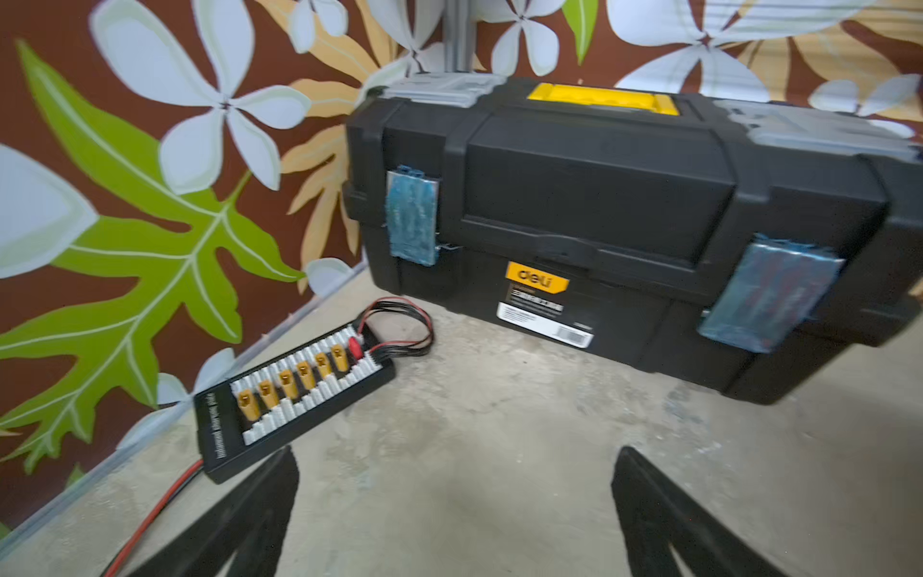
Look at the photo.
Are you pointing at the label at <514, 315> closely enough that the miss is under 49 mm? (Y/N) N.
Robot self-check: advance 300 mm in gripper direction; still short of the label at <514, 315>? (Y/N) N.
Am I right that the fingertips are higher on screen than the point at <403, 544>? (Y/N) Y.
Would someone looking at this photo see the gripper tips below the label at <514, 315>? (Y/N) Y.
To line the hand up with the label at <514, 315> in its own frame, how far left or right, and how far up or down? Right by 53 mm / down by 75 mm.
